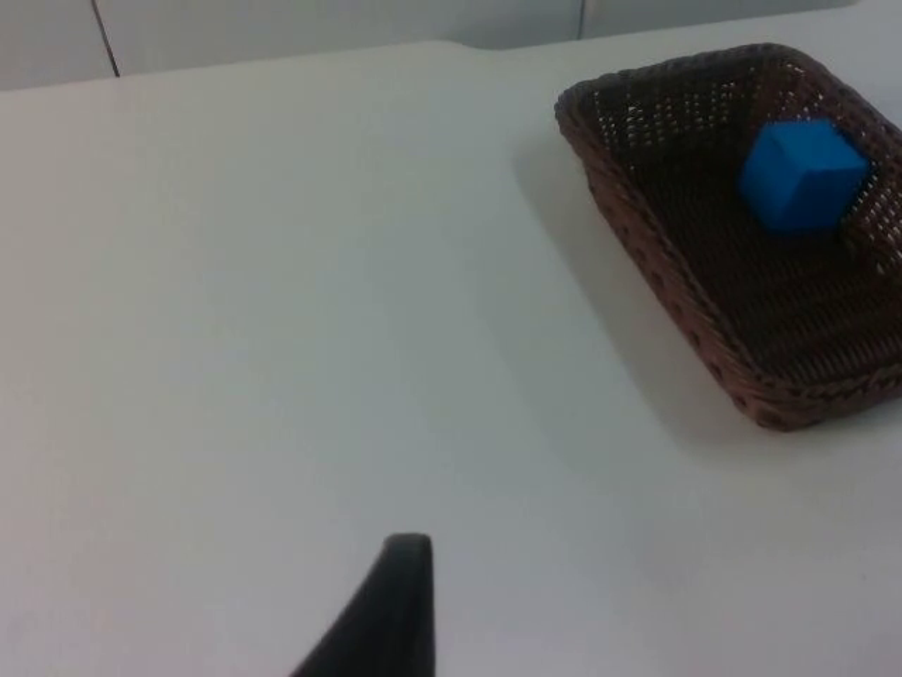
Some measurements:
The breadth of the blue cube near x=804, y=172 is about 7.2 cm.
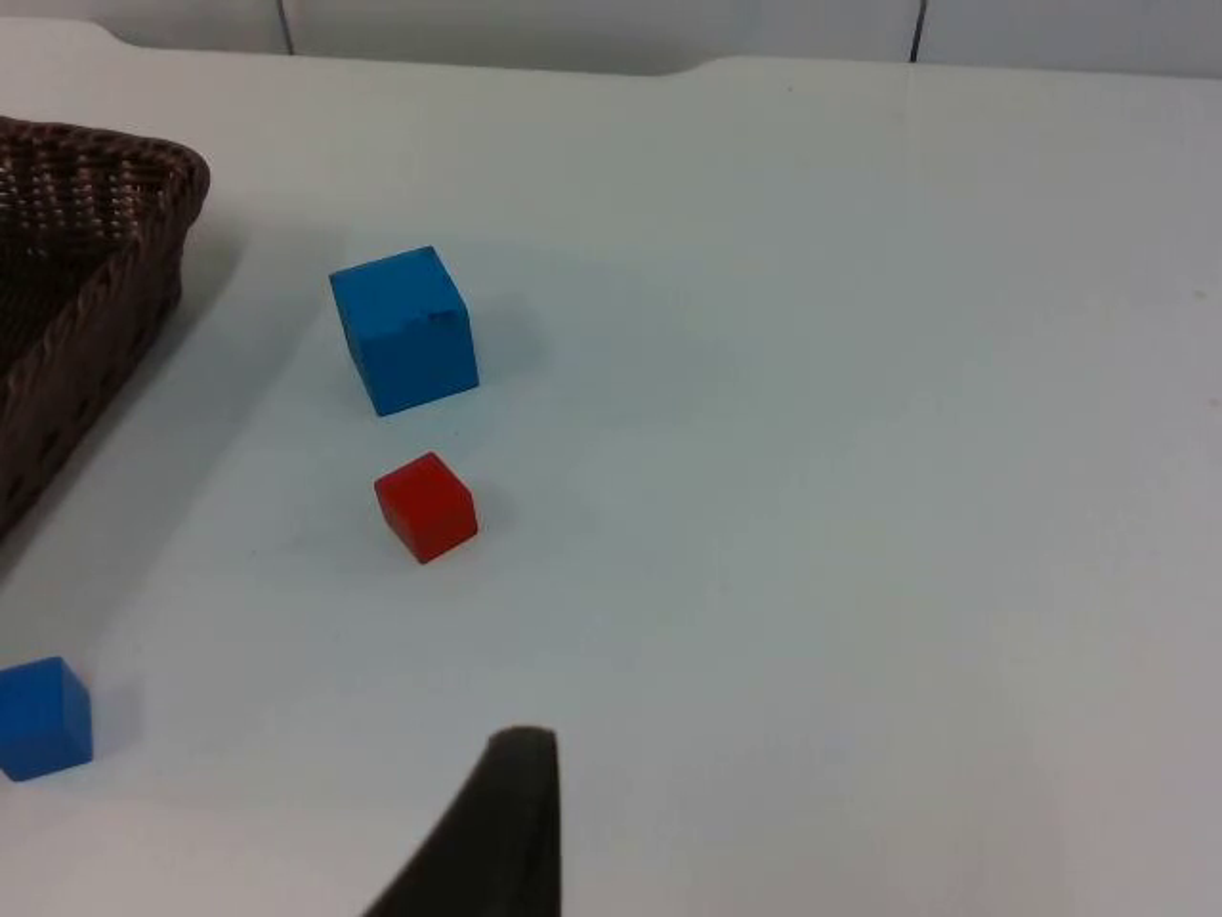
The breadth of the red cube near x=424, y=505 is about 3.5 cm.
